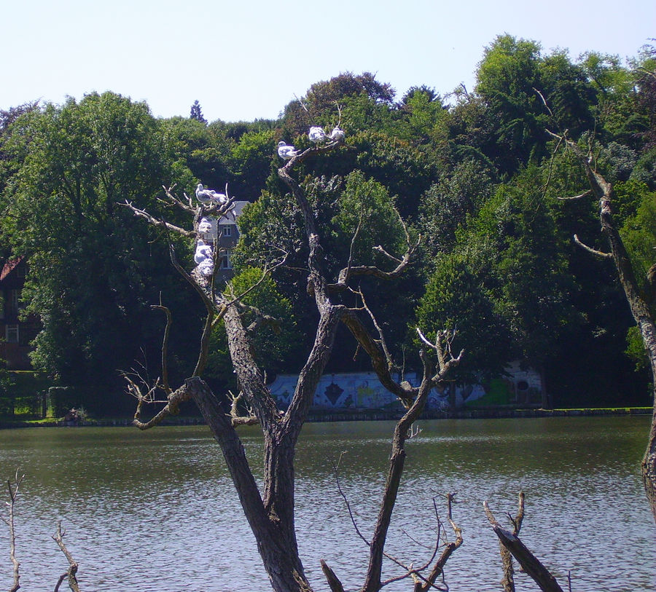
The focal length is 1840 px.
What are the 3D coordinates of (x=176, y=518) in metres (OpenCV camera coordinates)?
(-3.84, 5.66, 46.62)

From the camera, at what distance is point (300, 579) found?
13039 millimetres

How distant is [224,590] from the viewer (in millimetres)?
32344

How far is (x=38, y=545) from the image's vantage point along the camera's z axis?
40.4 m

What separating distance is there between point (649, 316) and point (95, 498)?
38.6 metres

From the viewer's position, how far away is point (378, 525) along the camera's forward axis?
13.0m

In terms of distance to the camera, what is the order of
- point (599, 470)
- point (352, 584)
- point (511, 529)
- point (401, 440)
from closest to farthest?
point (401, 440) → point (352, 584) → point (511, 529) → point (599, 470)

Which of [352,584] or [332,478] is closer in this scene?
[352,584]

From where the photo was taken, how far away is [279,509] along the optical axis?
13.2 m

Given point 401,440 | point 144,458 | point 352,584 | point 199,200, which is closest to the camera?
point 401,440

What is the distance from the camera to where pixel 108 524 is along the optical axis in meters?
45.3

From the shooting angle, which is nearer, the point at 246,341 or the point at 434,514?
the point at 246,341

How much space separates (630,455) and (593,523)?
22.1 meters

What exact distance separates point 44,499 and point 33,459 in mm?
19588

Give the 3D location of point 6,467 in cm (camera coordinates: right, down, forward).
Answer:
(-1159, 617, 6612)

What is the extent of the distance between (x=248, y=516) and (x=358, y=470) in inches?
1893

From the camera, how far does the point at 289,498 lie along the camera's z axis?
1323 centimetres

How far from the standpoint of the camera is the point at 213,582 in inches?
1318

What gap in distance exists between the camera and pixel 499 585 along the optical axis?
3189 centimetres

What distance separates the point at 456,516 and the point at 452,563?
32.9 feet

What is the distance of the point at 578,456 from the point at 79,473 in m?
17.7

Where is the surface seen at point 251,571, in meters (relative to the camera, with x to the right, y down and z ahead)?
(-1.46, 5.25, 34.87)

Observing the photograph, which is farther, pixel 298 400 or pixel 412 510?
pixel 412 510
